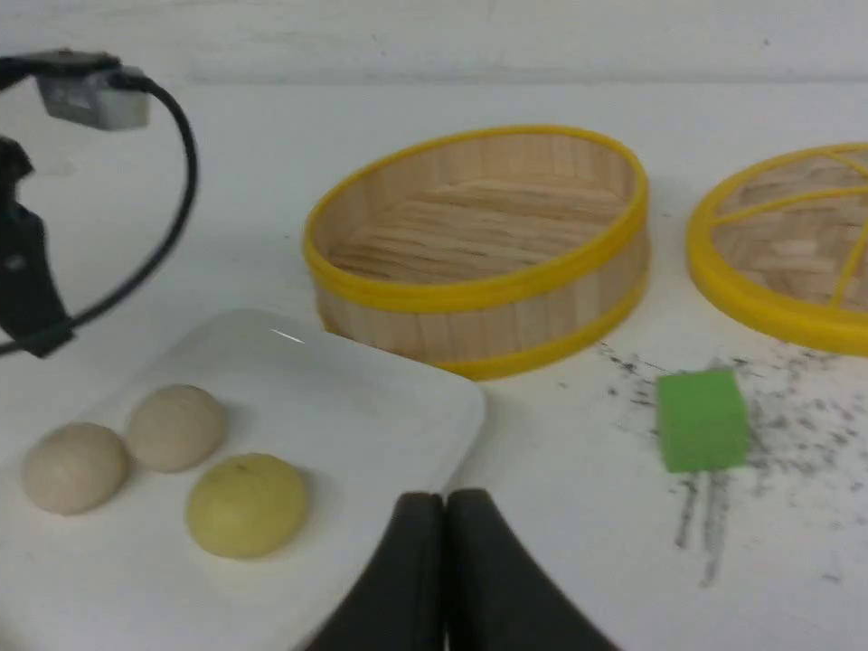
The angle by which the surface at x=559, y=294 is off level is 86°.
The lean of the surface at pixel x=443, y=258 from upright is 88°.
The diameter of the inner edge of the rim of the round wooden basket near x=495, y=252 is 20.9 cm.
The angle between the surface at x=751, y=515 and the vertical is 90°.
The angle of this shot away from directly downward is 56°.
